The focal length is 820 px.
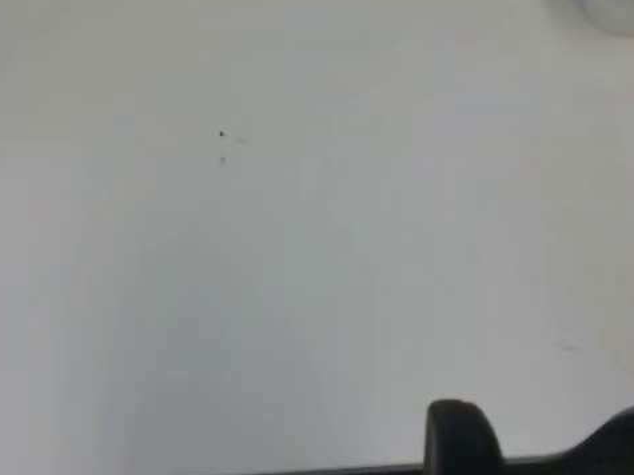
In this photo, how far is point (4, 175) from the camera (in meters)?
0.558

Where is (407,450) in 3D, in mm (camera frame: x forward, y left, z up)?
(464, -52, -122)

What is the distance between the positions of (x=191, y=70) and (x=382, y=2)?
15.0cm

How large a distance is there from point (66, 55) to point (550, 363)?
0.400 m

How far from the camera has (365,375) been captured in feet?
1.592

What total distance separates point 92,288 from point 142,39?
0.201 metres

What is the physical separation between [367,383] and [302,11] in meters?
0.289

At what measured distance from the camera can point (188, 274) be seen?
519mm

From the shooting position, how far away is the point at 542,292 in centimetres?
50.6

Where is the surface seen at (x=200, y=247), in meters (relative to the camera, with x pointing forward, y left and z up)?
(0.528, 0.075, -0.006)

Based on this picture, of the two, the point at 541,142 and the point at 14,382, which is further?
the point at 541,142

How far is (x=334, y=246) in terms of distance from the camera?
526mm

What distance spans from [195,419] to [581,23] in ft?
1.271

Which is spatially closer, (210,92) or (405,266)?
(405,266)

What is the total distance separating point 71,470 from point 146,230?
6.26 inches

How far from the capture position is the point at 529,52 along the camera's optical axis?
0.591 metres

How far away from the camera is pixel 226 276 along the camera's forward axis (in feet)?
1.700

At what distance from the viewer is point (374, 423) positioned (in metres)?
0.472

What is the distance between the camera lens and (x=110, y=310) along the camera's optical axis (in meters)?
0.510

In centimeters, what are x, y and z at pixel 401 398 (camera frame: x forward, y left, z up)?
(47.8, -4.9, -9.5)

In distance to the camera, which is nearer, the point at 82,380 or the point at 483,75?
the point at 82,380
